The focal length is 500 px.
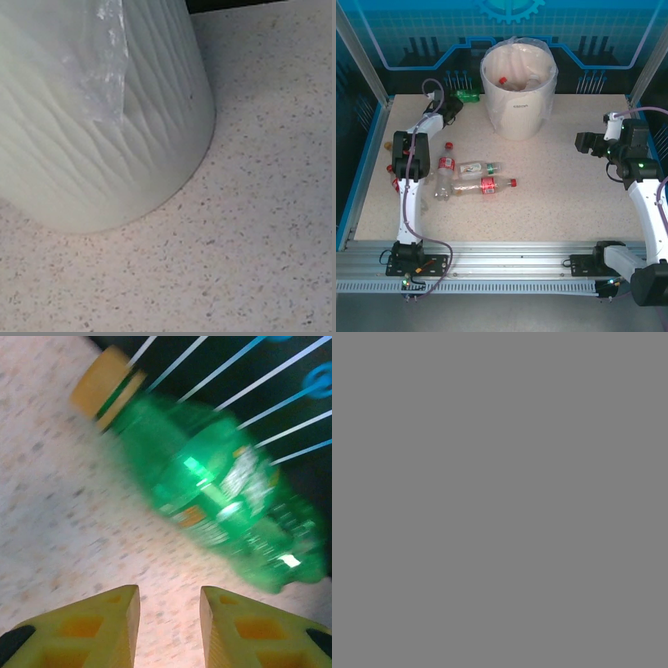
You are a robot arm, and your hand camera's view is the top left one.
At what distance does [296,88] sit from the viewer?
1.520ft

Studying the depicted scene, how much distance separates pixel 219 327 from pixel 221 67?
0.876 feet

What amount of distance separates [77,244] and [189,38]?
20.0cm

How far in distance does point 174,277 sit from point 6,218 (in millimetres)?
195

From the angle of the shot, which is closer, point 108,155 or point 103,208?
point 108,155

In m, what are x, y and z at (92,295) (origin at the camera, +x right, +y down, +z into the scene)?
(-0.060, 0.108, 0.413)

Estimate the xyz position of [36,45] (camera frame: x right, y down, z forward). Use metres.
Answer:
(-0.066, -0.061, 0.270)

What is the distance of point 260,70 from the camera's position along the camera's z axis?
1.618 feet

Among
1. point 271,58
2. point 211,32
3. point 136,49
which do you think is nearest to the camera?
point 136,49

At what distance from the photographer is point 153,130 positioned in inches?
14.83

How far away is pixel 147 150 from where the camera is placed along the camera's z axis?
386 millimetres

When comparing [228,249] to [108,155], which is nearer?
[108,155]

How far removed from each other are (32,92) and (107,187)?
11.4 cm

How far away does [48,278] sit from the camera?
0.439 meters

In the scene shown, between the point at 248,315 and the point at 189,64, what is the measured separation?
196 mm

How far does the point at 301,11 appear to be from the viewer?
0.519 m

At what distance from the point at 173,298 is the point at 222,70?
9.46 inches

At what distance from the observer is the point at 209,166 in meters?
0.447

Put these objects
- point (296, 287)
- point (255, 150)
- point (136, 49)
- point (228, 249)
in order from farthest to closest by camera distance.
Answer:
point (255, 150)
point (228, 249)
point (296, 287)
point (136, 49)

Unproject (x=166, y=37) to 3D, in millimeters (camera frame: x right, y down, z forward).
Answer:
(1, -87, 355)

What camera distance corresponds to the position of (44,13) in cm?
26.0

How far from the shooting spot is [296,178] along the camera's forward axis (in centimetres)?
40.9

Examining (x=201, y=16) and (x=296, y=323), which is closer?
(x=296, y=323)
